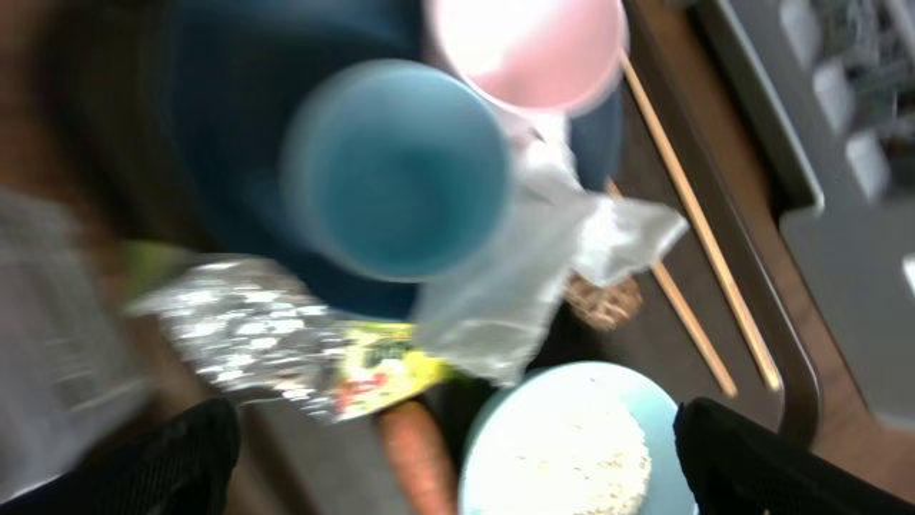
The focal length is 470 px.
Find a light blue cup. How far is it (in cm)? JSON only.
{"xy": [395, 156], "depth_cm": 17.1}
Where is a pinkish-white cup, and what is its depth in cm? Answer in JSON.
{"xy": [535, 50], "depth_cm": 18.9}
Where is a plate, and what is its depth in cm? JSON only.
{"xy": [566, 381], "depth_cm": 23.2}
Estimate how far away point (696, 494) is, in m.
0.090
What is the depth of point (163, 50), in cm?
20.8
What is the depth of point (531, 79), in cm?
18.9
